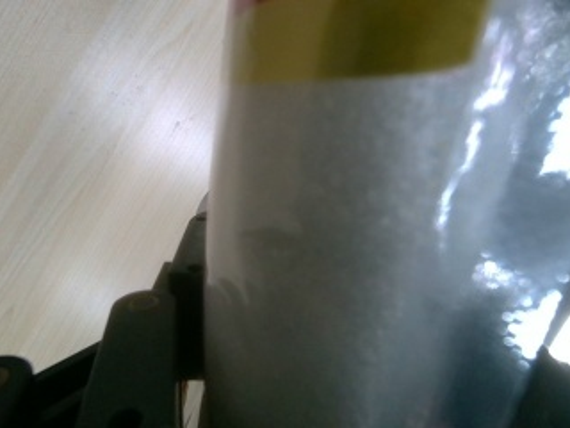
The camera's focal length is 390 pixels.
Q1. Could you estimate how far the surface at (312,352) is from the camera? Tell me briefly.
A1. Estimated at 0.064 metres.

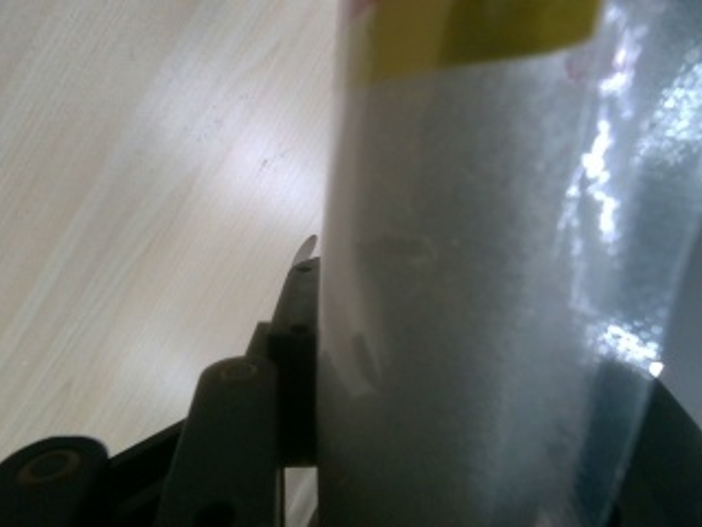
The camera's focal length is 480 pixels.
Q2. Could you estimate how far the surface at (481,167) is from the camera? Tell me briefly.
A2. Estimated at 0.055 metres.

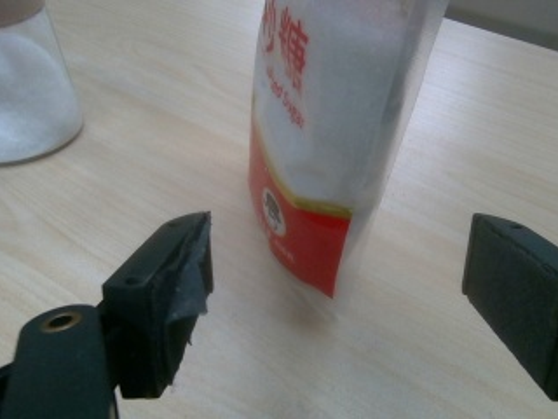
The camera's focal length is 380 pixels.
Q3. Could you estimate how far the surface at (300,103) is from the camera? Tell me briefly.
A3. Estimated at 0.122 metres.

